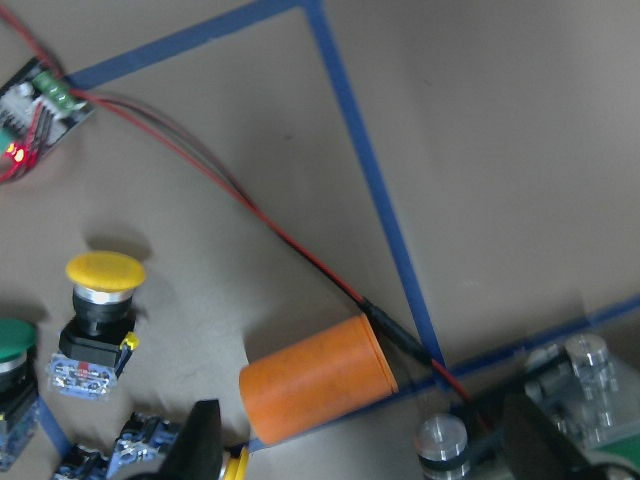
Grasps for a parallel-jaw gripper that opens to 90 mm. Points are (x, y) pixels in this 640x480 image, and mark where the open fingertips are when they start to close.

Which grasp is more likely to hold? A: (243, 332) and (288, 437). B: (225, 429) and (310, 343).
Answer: A

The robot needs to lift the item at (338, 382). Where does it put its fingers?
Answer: [[280, 307], [347, 421]]

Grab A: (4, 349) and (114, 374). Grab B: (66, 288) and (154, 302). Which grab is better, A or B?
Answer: B

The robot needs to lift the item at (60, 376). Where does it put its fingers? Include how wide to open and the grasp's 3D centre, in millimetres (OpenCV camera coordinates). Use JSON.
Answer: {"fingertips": [[53, 306], [163, 332]], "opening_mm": 62, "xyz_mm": [-122, 45, 266]}

